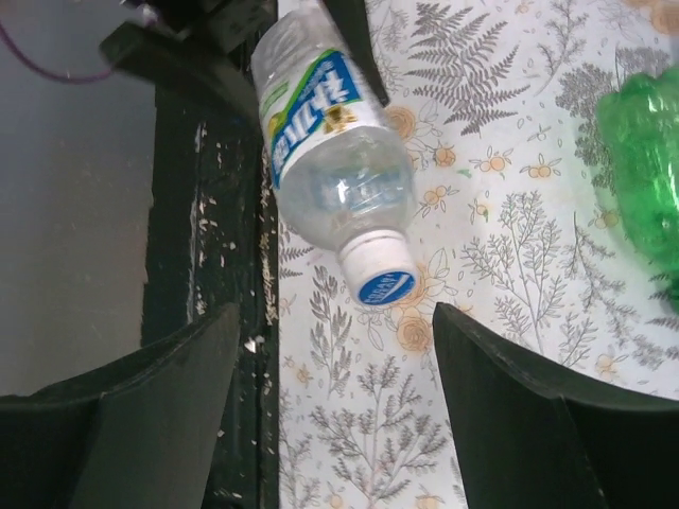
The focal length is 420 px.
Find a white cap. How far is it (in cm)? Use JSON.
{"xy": [376, 260], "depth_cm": 16.8}
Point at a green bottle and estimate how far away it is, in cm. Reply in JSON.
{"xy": [638, 117], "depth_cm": 26.8}
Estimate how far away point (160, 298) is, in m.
0.398
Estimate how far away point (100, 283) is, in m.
0.423
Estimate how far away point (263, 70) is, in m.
0.241
